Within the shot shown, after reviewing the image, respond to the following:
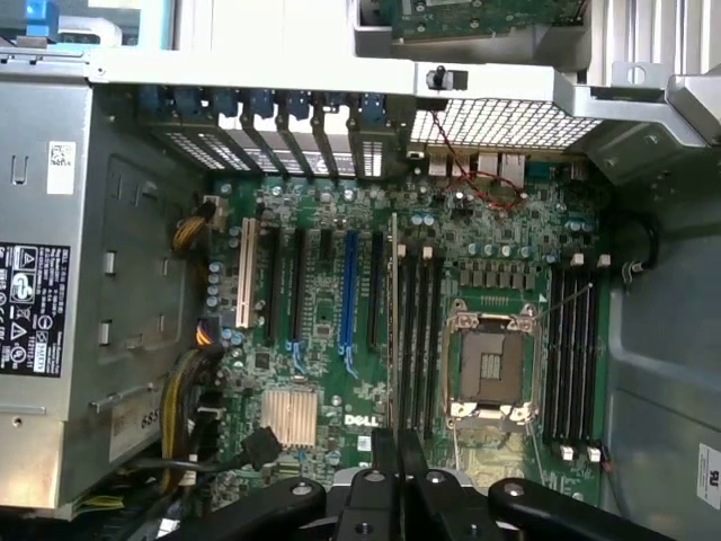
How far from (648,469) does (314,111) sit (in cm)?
31.4

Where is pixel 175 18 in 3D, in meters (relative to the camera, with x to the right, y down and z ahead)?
(-0.160, -0.224, 0.381)

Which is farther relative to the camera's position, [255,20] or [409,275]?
[255,20]

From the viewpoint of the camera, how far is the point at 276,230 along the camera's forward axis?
35.1cm

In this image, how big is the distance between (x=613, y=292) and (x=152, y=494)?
0.370m

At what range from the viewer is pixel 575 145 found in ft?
1.006

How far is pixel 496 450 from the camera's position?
351 millimetres

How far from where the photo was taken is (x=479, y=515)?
0.087 metres

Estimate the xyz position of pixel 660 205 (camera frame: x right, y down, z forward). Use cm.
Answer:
(20.1, -4.7, 29.3)

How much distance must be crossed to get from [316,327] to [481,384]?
0.458 feet

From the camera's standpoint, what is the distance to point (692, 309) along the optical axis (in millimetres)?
262

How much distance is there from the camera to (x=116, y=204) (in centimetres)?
24.2

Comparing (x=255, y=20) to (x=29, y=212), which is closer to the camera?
(x=29, y=212)

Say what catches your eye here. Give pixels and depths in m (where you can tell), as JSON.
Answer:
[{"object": "CPU socket", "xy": [487, 366], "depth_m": 0.352}, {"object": "ram", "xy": [392, 326]}]

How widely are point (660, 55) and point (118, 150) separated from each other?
0.428 meters

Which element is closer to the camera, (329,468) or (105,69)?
(105,69)

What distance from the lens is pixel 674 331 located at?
27.9cm

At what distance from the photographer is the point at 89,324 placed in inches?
8.87
